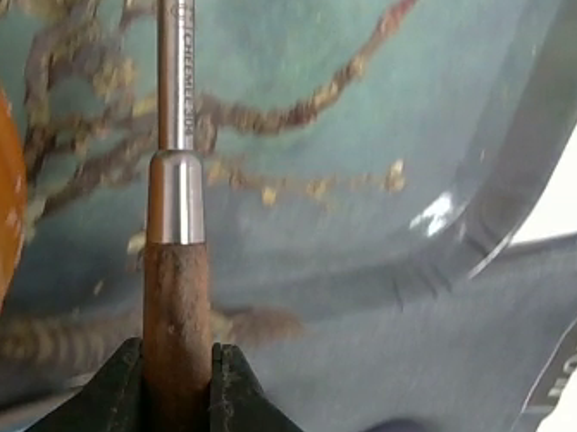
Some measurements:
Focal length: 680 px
Which has the larger depth value, the surface at (304,186) or the surface at (169,80)? -> surface at (304,186)
Tell me the distance between the camera and the surface at (553,422). In mm, please. Just the number. -> 424
What is the distance between the camera and the surface at (383,11), in mm? Just the number. -> 181
Give me the depth of the surface at (0,107). In mm, please. Just the number. -> 110
I want the one farther from the camera, the surface at (254,253) or the surface at (434,290). -> surface at (434,290)
Using depth, how far is the surface at (383,11) from the surface at (254,253), in mm? Just the number. -> 76
how far apart the surface at (304,186) and the surface at (0,107)
In mm, please. Just the number. -> 105
